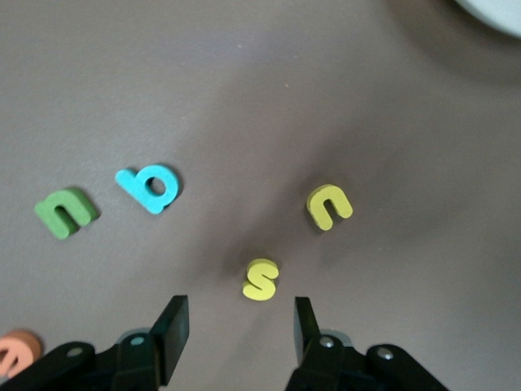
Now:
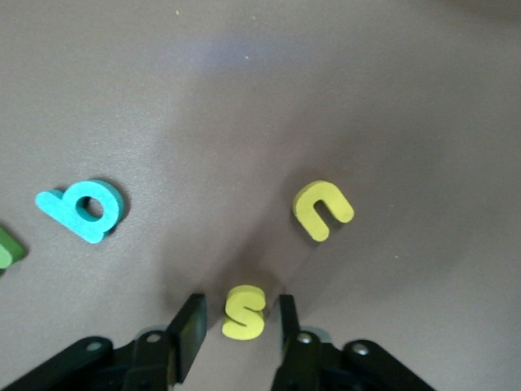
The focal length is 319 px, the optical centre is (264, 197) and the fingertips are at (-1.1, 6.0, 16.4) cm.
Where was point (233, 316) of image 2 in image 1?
[252, 280]
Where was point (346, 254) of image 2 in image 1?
[343, 242]
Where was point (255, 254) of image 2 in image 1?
[273, 235]
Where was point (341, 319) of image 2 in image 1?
[333, 294]
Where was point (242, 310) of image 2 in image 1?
[259, 277]
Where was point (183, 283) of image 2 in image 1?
[216, 253]
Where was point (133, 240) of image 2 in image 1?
[181, 213]
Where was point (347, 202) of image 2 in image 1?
[348, 203]
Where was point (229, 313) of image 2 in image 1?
[250, 278]
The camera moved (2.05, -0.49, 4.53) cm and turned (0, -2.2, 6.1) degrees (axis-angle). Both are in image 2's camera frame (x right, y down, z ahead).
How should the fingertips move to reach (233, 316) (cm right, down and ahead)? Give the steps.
In image 1: (252, 280)
Lens distortion: small
Without the rotation = (252, 280) rotated by (0, 2.2, -6.1) degrees = (273, 280)
Disparity in x = 273 − 233 = 40 px
Pixels from centre = 273 − 264 = 9 px
Depth = (focal length × move right − pixels from centre × move ahead) ÷ disparity = (319 × 2.05 − 9 × 4.53) ÷ 40 = (653.95 − 40.77) ÷ 40 = 613.18 ÷ 40 = 15.3 cm
Right of the camera = (x − centre x) × depth ÷ focal length = (233 − 264) × 15.3 ÷ 319 = -1.5 cm
Down from the camera = (y − centre y) × depth ÷ focal length = (316 − 197) × 15.3 ÷ 319 = 5.7 cm
Offset = (right, down, depth) − fingertips = (-1.5, 5.7, 15.3) − (-1.1, 6.0, 16.4) = (-0.4, -0.3, -1.1) cm
Would the fingertips close on that exact spot? yes
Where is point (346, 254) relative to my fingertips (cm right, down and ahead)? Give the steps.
In image 1: (343, 242)
Lens distortion: small
Without the rotation = (343, 242) rotated by (0, 2.2, -6.1) degrees = (361, 233)
Disparity in y = 233 − 254 = -21 px
Pixels from centre = 233 − 197 = 36 px
Depth = (focal length × move down − pixels from centre × move ahead) ÷ disparity = (319 × (-0.49) − 36 × 4.53) ÷ (-21) = (-156.31 − 163.08) ÷ (-21) = -319.39 ÷ (-21) = 15.2 cm
Right of the camera = (x − centre x) × depth ÷ focal length = (346 − 264) × 15.2 ÷ 319 = 3.9 cm
Down from the camera = (y − centre y) × depth ÷ focal length = (254 − 197) × 15.2 ÷ 319 = 2.7 cm
Offset = (right, down, depth) − fingertips = (3.9, 2.7, 15.2) − (-1.1, 6.0, 16.4) = (5.0, -3.3, -1.2) cm
Would the fingertips close on that exact spot? no
